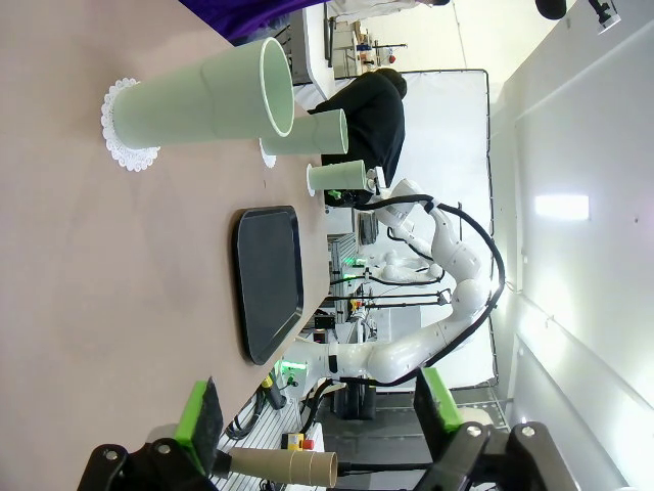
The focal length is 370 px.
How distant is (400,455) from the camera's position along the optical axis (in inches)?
142.32

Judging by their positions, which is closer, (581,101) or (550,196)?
(581,101)

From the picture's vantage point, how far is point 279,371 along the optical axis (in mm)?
1113

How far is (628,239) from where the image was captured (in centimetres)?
179.9

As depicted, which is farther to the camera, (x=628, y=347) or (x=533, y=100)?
(x=533, y=100)

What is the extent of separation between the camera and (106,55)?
0.274 m

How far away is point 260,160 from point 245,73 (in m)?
0.439

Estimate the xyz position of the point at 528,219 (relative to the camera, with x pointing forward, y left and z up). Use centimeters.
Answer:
(353.5, -220.9, 34.5)

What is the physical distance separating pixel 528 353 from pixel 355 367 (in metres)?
3.309

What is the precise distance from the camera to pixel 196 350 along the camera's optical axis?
0.434 m

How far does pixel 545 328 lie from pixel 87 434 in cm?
375.8

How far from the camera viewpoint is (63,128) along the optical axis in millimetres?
235

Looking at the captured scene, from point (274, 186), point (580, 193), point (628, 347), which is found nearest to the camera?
point (274, 186)

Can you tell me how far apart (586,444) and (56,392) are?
3.230 meters

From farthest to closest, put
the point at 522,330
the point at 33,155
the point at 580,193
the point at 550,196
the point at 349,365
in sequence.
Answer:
the point at 522,330
the point at 550,196
the point at 580,193
the point at 349,365
the point at 33,155

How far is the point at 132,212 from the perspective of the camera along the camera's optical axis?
1.079 feet

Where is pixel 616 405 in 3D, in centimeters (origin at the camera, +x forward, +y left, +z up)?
(178.0, -200.0, -104.3)

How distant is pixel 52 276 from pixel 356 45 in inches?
164.66

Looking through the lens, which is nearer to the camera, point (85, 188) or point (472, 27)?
point (85, 188)

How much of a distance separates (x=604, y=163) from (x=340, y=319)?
7.581ft

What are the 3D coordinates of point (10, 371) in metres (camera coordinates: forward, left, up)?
(0.178, 0.212, -0.082)

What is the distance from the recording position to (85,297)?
0.861 ft

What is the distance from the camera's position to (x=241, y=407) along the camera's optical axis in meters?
0.539
